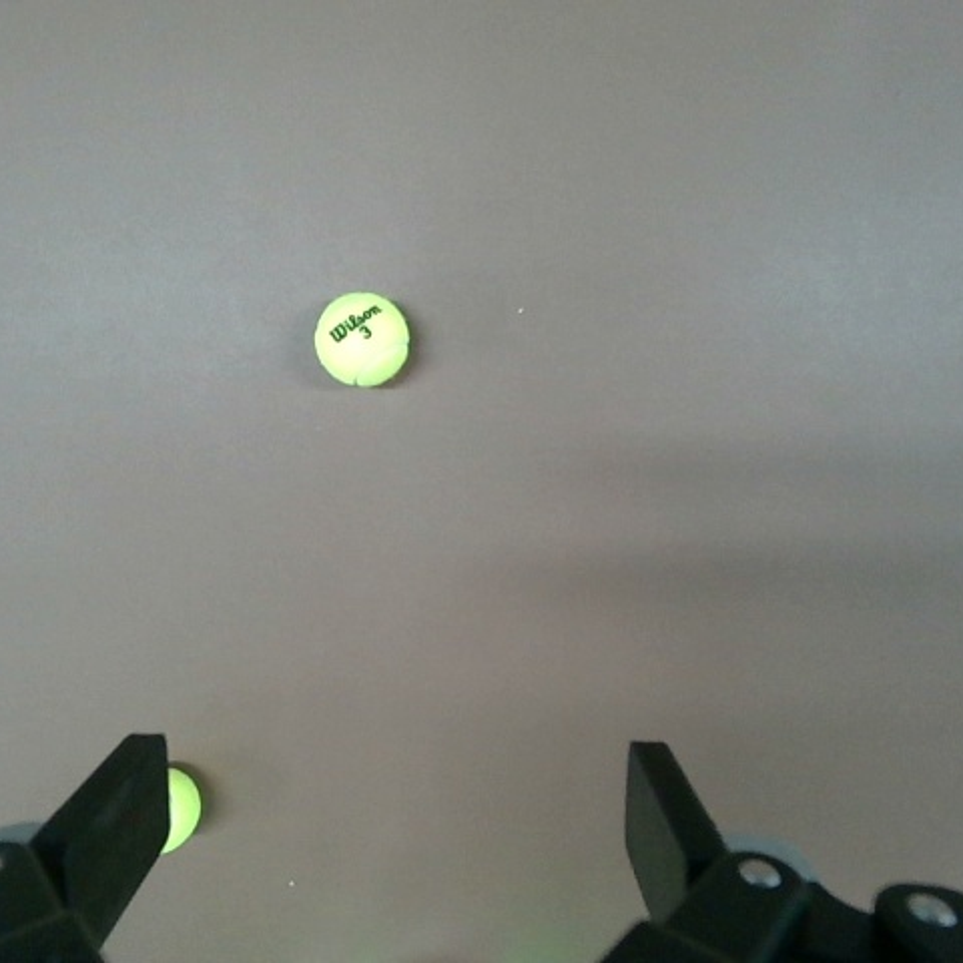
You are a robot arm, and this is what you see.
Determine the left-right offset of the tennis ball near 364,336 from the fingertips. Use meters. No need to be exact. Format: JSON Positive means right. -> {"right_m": -0.05}
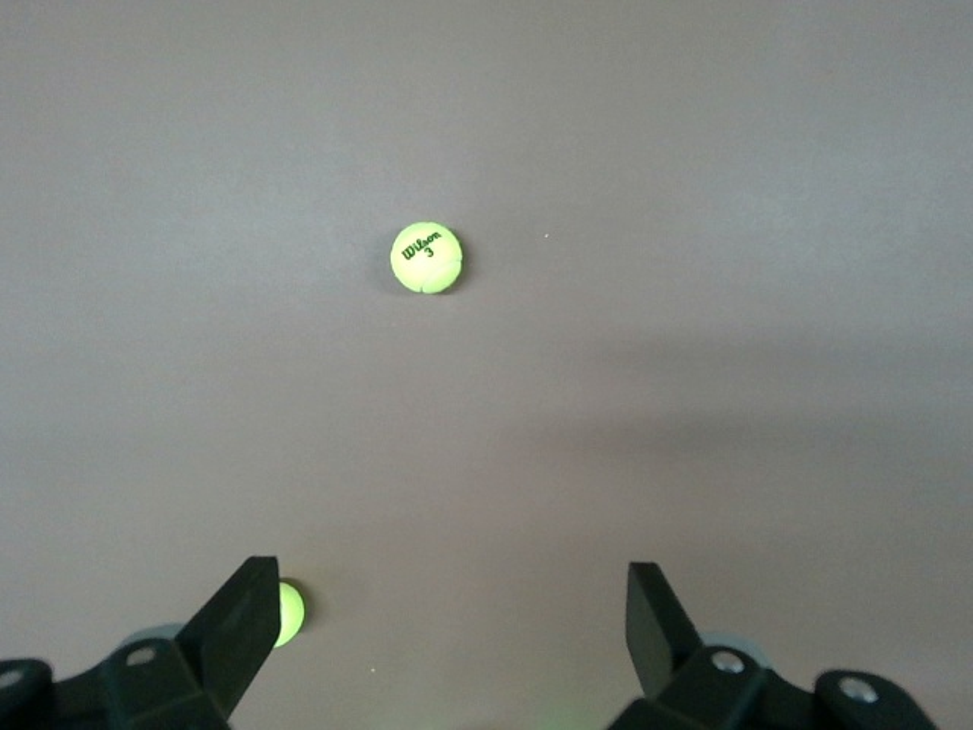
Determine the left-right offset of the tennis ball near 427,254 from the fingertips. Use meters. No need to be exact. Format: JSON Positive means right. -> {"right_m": -0.05}
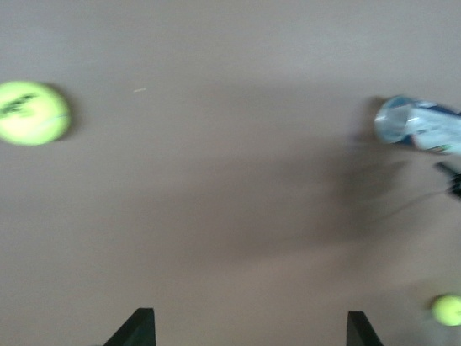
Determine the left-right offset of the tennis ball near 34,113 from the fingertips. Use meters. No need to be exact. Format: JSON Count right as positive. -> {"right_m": -0.24}
